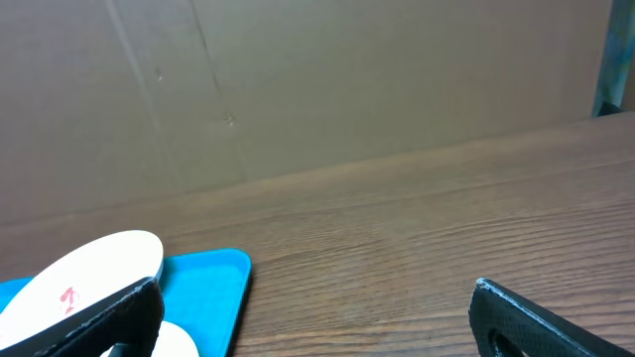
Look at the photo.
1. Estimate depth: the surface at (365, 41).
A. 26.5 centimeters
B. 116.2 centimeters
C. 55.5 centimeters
C.
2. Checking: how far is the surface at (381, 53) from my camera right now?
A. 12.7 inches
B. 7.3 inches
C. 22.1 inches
C.
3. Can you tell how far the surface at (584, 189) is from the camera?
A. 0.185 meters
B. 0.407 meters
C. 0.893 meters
B.
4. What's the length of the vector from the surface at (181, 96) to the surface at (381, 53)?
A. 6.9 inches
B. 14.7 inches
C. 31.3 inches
B.
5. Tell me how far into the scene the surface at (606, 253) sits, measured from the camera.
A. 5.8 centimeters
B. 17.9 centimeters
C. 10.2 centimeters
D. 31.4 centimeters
D.
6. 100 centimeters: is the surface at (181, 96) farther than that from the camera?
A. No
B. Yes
A.
